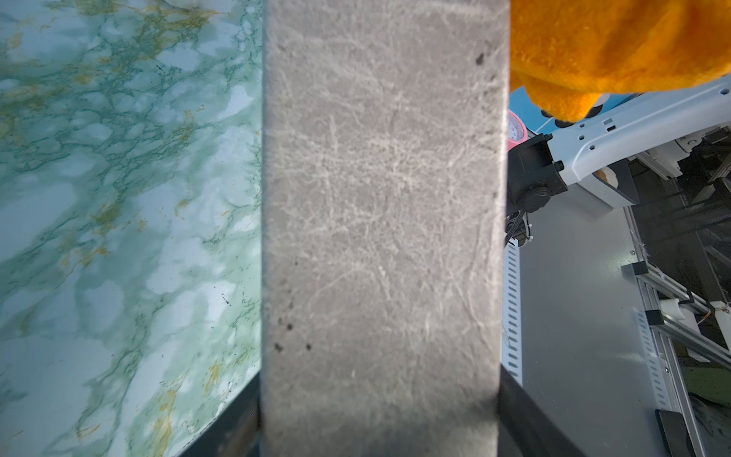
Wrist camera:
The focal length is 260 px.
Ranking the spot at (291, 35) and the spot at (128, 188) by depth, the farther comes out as the spot at (128, 188).
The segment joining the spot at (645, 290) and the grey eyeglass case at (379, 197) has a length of 901 mm.
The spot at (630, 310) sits 574 mm from the camera.
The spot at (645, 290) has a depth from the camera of 639 mm.
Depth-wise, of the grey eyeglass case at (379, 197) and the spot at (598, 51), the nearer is the grey eyeglass case at (379, 197).
